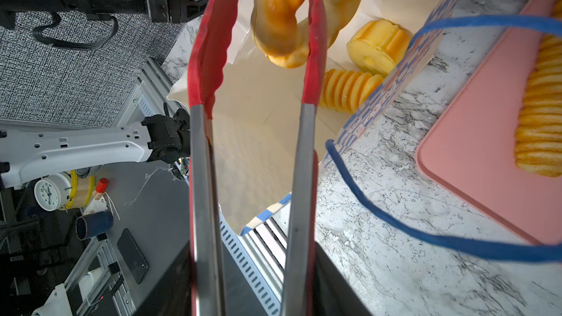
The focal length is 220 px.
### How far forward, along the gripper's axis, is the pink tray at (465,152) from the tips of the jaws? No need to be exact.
approximately 21cm

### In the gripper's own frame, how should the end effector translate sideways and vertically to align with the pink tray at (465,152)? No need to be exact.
right: 31cm and down: 9cm

